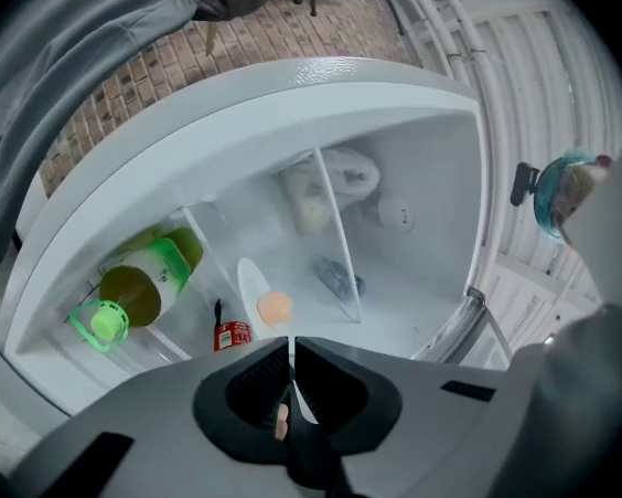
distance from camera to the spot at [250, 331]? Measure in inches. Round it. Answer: It's about 15 inches away.
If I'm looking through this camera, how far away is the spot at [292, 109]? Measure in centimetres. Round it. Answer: 7 centimetres, roughly.
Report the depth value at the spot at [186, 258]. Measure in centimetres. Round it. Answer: Looks like 25 centimetres.
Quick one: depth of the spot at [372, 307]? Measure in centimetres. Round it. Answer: Its depth is about 43 centimetres.
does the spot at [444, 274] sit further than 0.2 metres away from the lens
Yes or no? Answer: yes
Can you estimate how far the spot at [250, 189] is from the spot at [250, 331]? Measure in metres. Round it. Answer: Close to 0.39 metres.
